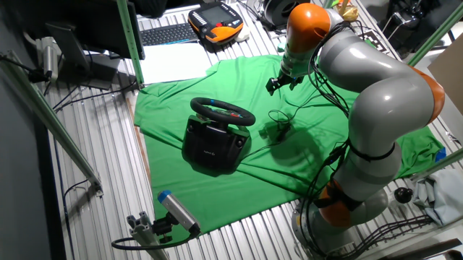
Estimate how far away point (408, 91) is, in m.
0.708
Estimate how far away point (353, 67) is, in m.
0.821
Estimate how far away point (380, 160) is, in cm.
79.5
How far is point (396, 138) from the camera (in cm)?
74.0
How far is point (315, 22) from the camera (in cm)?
94.5
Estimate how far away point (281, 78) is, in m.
1.229
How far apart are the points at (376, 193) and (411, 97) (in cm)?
30.5
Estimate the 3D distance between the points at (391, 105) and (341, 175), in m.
0.296
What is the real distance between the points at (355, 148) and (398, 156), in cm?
10.3
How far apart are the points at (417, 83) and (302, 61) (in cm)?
43.4
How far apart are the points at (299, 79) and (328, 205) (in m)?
0.549
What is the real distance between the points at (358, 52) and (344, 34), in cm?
7.9
